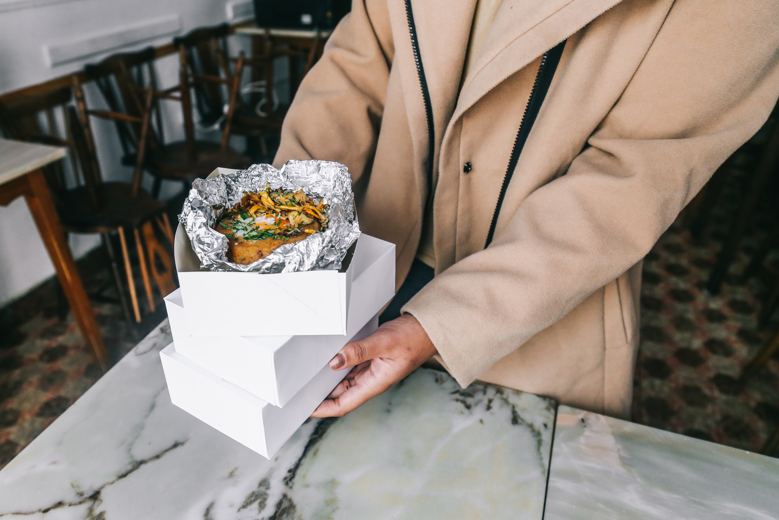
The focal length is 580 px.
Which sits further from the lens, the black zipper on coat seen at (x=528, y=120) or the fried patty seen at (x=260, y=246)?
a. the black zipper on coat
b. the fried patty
a

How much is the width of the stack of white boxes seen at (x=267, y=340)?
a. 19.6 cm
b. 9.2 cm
a

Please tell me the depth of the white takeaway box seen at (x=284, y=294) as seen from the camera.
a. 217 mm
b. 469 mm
b

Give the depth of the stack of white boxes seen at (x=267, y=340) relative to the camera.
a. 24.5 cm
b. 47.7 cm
b

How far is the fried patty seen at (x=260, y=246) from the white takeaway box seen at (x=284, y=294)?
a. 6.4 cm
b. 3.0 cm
a

